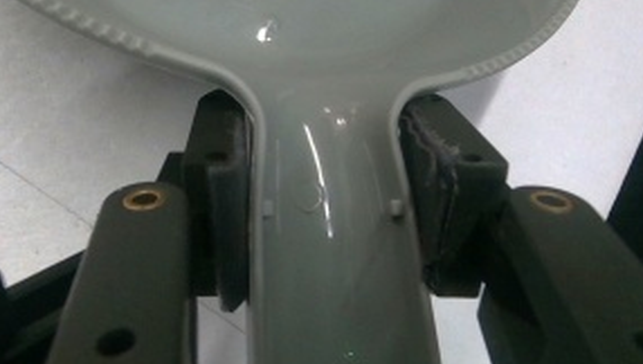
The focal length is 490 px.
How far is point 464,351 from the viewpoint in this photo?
5.62 inches

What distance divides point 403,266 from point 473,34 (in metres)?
0.069

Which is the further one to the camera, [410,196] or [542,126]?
[542,126]

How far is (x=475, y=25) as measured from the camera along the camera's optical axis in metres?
0.129

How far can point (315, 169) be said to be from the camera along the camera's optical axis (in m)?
0.092

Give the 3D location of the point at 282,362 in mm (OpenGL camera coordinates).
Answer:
(-6, -29, -79)

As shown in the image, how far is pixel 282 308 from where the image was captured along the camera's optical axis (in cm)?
8.2

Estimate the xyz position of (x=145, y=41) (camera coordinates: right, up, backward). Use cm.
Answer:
(-3.3, 2.7, -9.0)

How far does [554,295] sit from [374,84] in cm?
5.6

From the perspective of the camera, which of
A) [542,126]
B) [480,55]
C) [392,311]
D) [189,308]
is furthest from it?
[542,126]

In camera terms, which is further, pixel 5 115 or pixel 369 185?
pixel 5 115

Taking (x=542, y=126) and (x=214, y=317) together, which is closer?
(x=214, y=317)

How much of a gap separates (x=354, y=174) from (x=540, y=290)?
0.124ft

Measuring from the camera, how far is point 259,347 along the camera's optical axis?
0.081 m

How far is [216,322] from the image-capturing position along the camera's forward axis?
122mm

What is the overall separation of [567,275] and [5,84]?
0.126 metres

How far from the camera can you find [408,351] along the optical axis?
79 millimetres

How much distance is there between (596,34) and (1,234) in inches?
7.73

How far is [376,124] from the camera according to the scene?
0.319ft

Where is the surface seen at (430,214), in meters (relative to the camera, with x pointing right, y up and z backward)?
(0.019, -0.006, -0.086)

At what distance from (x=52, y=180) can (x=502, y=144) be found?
5.11 inches

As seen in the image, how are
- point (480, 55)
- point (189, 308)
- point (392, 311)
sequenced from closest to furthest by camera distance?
point (189, 308), point (392, 311), point (480, 55)

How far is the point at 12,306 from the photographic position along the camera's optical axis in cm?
6.4
